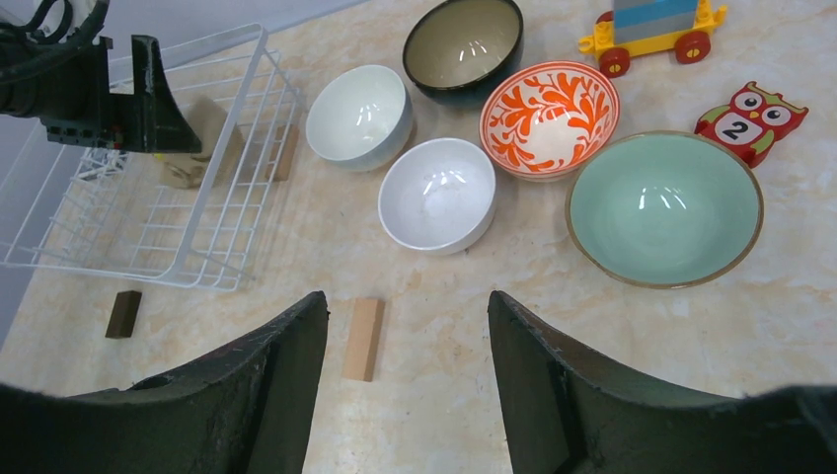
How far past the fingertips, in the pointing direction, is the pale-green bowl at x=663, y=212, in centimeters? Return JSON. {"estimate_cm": 14.9}
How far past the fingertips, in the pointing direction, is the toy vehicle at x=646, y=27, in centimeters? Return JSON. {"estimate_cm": 30.3}
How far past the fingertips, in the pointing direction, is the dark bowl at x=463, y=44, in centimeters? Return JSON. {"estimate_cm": 37.4}
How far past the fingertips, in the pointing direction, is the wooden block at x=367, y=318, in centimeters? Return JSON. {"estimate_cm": 12.2}
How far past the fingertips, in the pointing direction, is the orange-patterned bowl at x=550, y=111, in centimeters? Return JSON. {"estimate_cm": 27.0}
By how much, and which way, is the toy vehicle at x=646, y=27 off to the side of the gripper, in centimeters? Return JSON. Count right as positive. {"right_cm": 20.6}
